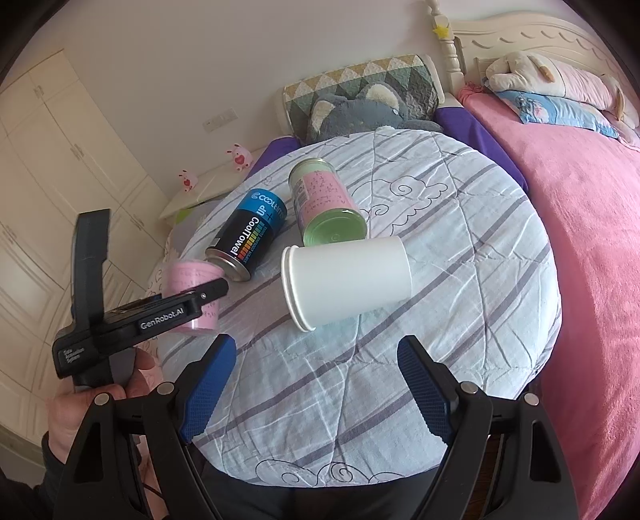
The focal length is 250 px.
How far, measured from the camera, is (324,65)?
87.9cm

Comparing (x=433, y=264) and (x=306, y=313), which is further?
(x=433, y=264)

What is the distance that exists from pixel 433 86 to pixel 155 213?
212.8 centimetres

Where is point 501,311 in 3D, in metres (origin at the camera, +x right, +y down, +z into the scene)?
(0.151, 0.030, 0.157)

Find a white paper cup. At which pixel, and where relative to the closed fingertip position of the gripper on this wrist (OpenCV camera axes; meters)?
[348,282], offset (0.023, -0.030, 0.046)

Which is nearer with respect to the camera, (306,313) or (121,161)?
(306,313)

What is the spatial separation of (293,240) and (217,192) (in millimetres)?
1125

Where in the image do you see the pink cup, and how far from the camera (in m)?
(192, 280), 0.209 m

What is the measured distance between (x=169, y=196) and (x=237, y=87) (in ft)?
4.041

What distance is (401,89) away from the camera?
74.6cm

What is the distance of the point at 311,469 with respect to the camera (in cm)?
14.8

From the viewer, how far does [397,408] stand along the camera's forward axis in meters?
0.151

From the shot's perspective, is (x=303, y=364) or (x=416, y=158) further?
(x=416, y=158)

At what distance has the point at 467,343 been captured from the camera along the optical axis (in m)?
0.157

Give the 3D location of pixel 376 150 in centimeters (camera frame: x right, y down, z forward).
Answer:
(10.4, -21.0, 37.2)

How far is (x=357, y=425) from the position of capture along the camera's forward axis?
0.509 ft

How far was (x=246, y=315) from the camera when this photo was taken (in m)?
0.265

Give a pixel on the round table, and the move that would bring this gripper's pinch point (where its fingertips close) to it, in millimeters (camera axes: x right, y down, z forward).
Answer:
(480, 248), offset (157, -61, 68)

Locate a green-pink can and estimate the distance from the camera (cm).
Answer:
[324, 208], 22.4 cm

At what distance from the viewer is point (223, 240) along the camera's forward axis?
0.266 meters

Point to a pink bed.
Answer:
(592, 224)

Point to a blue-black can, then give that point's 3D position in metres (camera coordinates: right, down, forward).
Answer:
(250, 234), at (-0.075, -0.046, 0.278)

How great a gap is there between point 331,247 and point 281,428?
154mm
